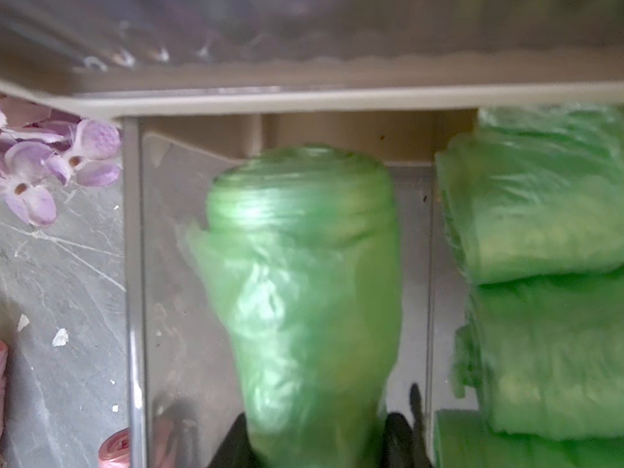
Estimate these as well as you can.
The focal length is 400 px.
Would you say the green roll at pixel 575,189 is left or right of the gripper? right
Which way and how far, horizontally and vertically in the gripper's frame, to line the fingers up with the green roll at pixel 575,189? right: 0.056 meters; up: 0.052 meters
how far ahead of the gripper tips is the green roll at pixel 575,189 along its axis around 0.017 meters
